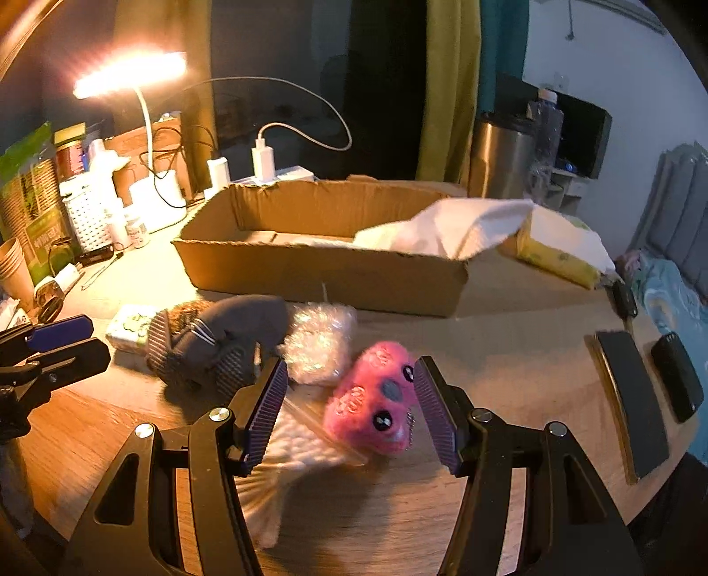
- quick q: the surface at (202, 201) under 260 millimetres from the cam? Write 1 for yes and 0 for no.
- 0
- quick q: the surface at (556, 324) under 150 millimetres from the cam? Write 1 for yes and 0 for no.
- 0
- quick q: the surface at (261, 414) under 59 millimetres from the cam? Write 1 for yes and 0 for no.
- 0
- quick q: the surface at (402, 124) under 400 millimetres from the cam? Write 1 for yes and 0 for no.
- 0
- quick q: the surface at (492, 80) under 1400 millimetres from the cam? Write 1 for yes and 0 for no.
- 1
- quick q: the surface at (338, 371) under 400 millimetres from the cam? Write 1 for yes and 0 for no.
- 1
